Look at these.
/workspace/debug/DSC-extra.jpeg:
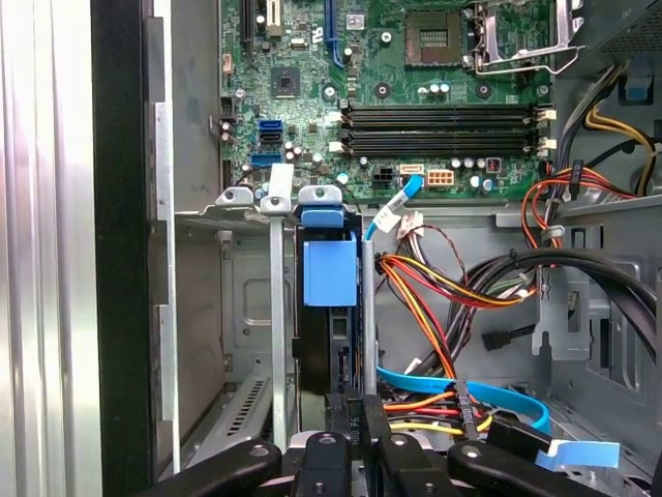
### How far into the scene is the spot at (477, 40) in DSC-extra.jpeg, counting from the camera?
~30.1 centimeters.

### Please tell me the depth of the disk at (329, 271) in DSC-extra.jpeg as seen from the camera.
~16.5 centimeters.

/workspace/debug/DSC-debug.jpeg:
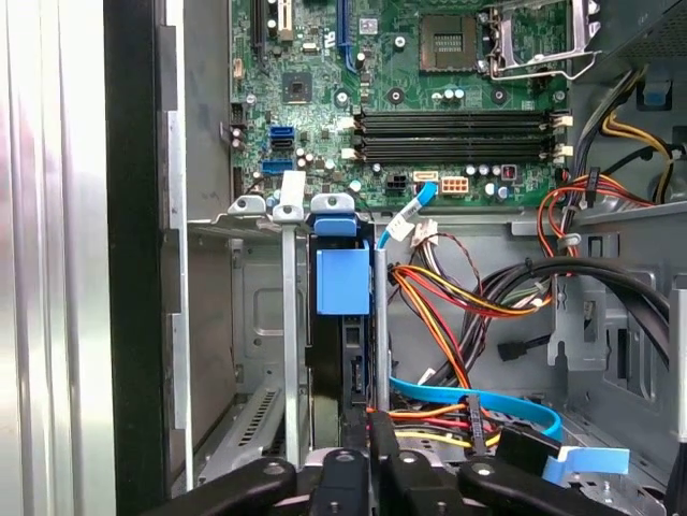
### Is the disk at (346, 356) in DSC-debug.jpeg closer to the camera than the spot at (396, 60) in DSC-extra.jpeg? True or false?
True.

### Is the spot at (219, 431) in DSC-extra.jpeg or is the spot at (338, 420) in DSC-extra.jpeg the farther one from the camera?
The spot at (219, 431) in DSC-extra.jpeg.

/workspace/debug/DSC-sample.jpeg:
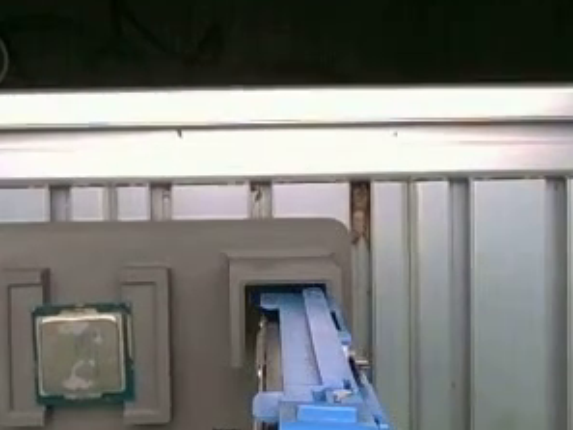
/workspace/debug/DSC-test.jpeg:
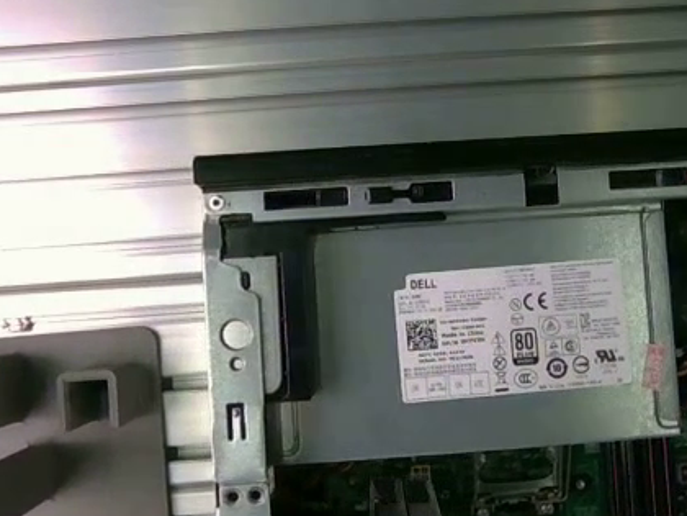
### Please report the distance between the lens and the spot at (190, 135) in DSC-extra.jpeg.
~25.2 centimeters.

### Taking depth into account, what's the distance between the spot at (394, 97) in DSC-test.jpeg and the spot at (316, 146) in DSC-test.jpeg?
~5.5 centimeters.

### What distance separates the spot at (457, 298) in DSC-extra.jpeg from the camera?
~24.2 centimeters.

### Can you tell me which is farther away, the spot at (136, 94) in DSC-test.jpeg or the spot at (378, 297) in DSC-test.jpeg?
The spot at (136, 94) in DSC-test.jpeg.

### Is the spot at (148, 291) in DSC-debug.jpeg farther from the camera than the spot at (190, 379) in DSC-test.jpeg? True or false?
False.

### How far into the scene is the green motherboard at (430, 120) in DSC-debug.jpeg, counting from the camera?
~30.2 centimeters.

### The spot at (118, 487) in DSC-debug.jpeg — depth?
~15.6 centimeters.

